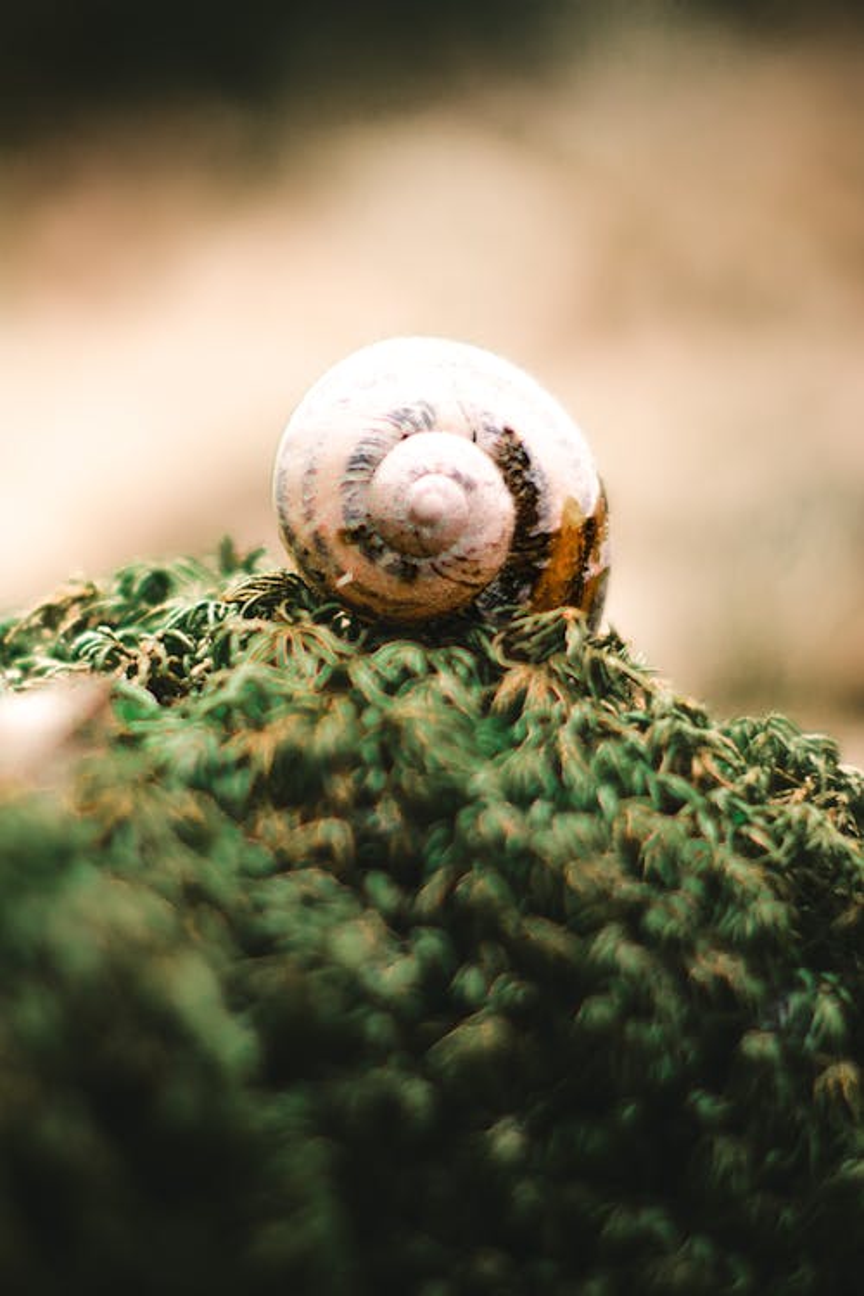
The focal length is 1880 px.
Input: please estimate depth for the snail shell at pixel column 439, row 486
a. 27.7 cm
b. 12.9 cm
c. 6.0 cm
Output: b
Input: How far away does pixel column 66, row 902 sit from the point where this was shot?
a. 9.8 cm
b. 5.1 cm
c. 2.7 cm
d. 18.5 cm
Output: a
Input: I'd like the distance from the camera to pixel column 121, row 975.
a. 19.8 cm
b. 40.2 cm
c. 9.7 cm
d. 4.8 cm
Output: c
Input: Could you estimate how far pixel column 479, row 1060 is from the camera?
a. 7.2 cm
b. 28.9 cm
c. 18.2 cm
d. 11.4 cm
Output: d
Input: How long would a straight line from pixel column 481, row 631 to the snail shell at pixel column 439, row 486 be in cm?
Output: 1.1 cm
